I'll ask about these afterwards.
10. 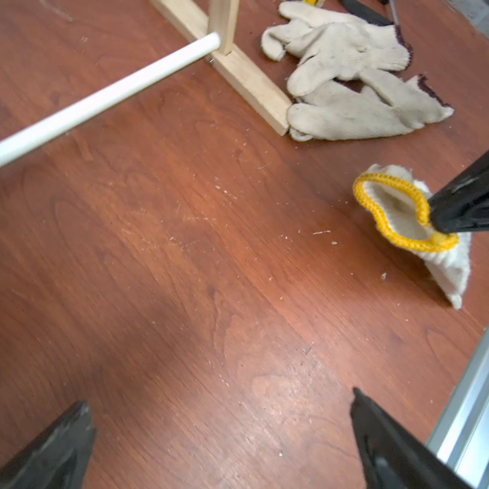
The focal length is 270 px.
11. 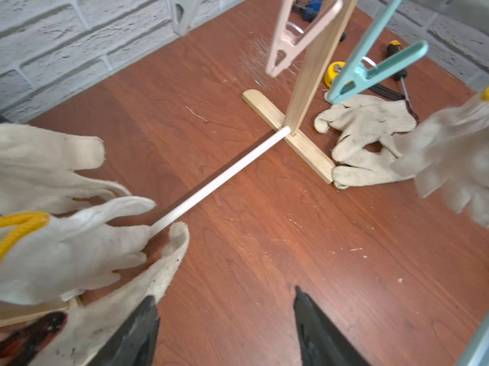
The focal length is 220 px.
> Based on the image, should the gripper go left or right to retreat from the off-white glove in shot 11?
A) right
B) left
B
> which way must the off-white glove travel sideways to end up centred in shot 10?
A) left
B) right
A
